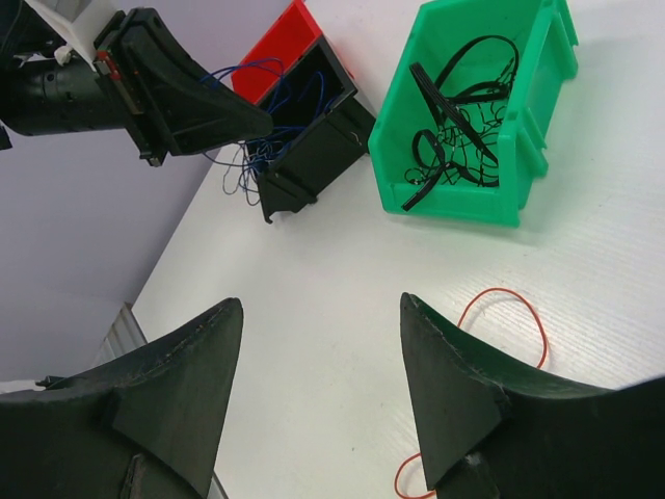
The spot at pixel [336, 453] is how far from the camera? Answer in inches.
Looks like 13.6 in.
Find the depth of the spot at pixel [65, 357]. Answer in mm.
The spot at pixel [65, 357] sits about 697 mm away.
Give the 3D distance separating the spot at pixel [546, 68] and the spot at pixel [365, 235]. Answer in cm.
It comes to 20.7 cm.
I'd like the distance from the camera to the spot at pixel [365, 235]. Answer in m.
Around 0.413 m.
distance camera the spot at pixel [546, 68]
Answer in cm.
Looks like 29.0 cm.
